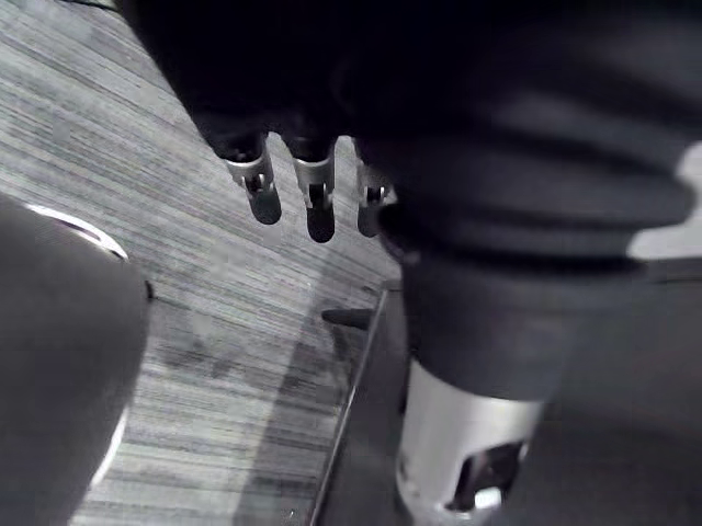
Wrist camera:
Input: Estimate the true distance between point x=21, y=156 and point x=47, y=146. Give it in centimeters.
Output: 3.2 cm
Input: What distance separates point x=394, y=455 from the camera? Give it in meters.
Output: 0.364 m
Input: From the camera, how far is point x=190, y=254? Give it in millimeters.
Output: 527 mm
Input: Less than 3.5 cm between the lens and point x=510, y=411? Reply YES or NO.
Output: NO
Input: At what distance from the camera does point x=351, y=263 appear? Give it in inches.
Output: 26.2 in
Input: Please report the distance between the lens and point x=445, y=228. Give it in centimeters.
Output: 6.0 cm
